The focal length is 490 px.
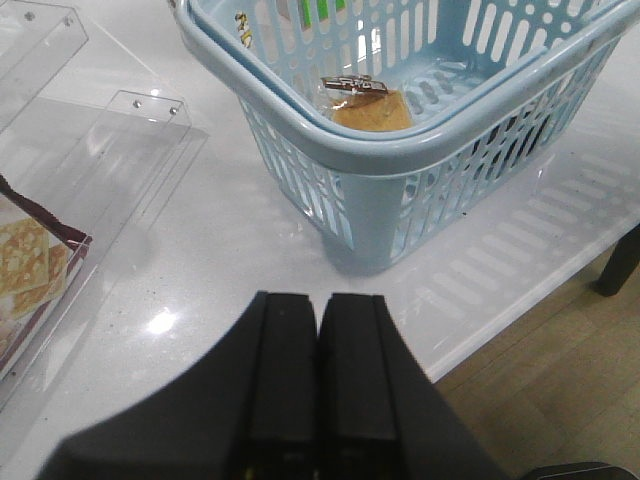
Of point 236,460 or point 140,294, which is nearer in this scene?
point 236,460

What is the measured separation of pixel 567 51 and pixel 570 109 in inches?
6.63

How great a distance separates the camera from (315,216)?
41.3 cm

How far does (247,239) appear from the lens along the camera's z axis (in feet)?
1.440

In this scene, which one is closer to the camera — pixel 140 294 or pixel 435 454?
pixel 435 454

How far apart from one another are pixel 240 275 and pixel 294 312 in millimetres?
319

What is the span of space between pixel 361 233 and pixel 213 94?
0.299 meters

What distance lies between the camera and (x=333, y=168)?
0.252 metres

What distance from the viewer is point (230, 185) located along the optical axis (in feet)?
1.568

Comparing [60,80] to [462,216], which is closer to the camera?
[462,216]

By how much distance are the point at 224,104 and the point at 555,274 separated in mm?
373

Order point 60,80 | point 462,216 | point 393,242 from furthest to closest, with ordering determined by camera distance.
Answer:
point 60,80 → point 462,216 → point 393,242

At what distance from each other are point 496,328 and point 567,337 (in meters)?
0.892

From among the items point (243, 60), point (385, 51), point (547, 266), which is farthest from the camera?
point (385, 51)

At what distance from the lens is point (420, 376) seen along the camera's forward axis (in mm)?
86

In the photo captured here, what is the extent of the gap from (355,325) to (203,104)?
0.493m

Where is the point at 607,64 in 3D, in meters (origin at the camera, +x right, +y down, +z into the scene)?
(0.307, -0.164, 0.529)

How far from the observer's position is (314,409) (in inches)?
3.02

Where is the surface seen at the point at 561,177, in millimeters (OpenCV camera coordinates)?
(218, -37, 448)

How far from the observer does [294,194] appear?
43.1cm

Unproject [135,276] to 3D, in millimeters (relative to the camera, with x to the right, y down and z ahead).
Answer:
(-160, 51, 427)

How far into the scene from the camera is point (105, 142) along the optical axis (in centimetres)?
52.7

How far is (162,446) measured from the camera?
0.209ft
